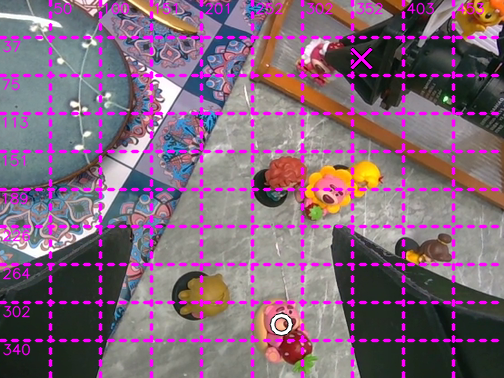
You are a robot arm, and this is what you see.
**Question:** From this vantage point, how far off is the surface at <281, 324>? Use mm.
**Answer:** About 347 millimetres.

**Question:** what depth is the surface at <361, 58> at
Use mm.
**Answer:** About 363 millimetres.

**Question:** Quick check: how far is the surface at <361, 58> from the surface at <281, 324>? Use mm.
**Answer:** About 278 millimetres.

